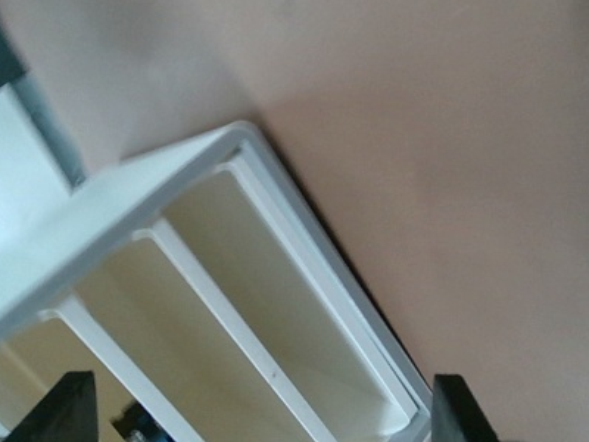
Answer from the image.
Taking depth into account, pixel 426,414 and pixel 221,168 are 253 millimeters apart.
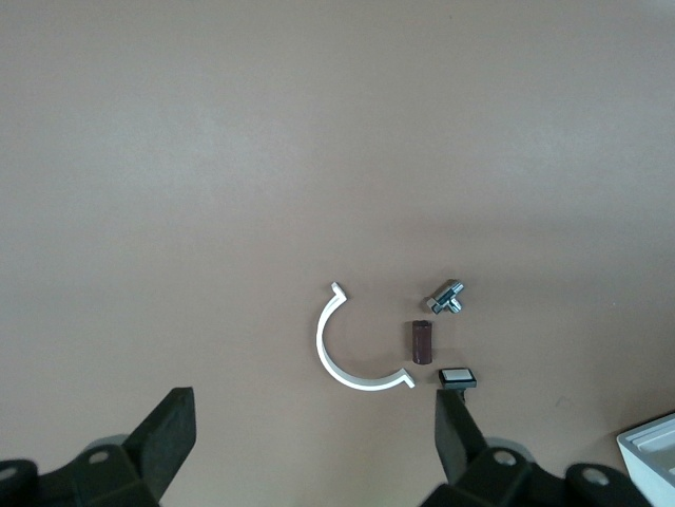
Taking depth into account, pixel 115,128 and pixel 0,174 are 182 millimeters apart.
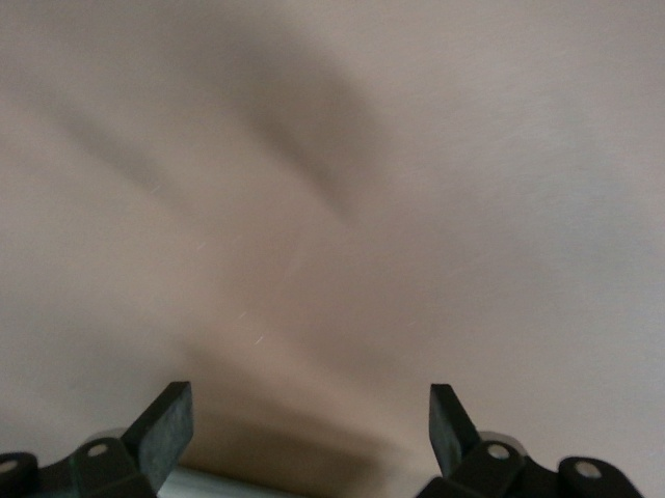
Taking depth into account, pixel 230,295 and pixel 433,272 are 134 millimeters apart.
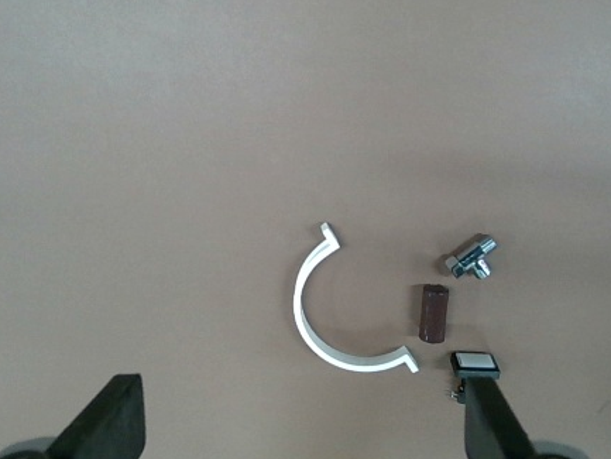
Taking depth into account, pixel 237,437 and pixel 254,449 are 27 millimeters apart.
